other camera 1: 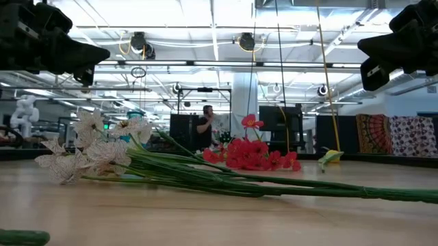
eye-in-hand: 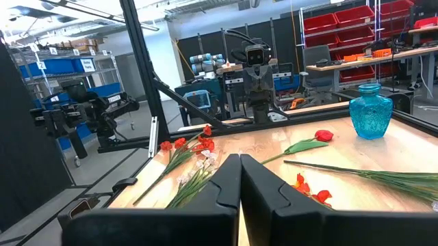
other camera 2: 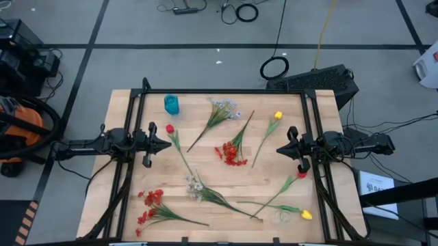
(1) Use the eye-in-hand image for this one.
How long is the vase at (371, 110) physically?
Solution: about 13.4 cm
